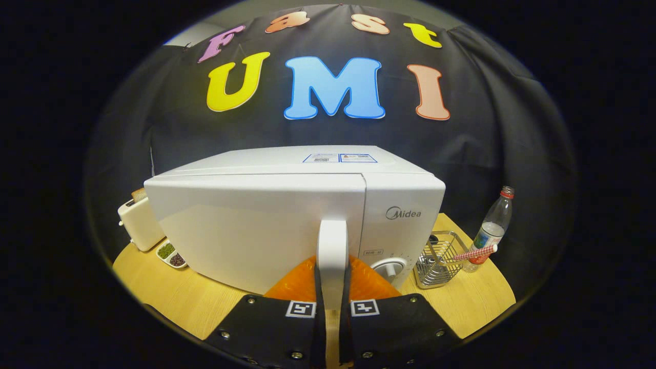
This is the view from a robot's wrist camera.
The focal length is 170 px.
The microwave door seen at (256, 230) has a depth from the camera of 13.5 cm.
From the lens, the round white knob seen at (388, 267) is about 14.3 cm away.
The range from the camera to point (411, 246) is 13.7 cm.
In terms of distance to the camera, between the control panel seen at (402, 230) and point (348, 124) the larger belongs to point (348, 124).
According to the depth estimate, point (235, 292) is 21.3 cm from the camera.
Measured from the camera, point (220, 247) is 15.2 cm away.
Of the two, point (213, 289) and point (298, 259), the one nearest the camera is point (298, 259).
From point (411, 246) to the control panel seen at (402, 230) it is 2.7 cm.
